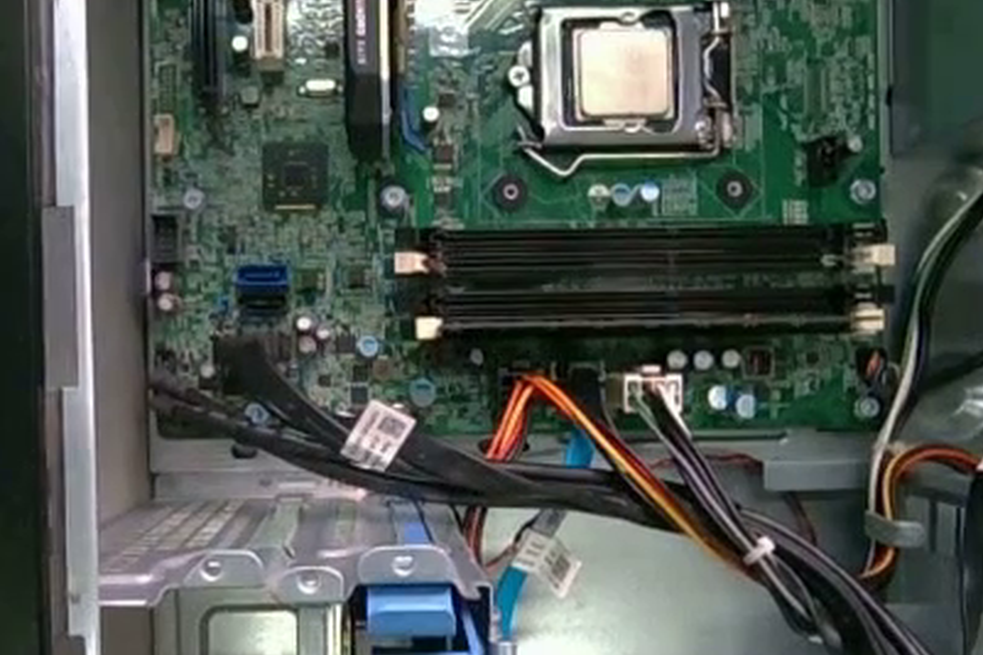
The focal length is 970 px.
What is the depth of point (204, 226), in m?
0.319
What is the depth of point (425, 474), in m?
0.258
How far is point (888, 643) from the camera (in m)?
0.254
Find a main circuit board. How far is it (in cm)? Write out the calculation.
Position in the image: (516, 99)
Endpoints: (150, 109), (878, 103)
Apparent span = √((878 - 150)² + (109 - 103)²) = 728 px
Actual span ≈ 24.3 cm
Depth = focal length × actual span / apparent span = 970 × 24.3 / 728 = 32.4 cm
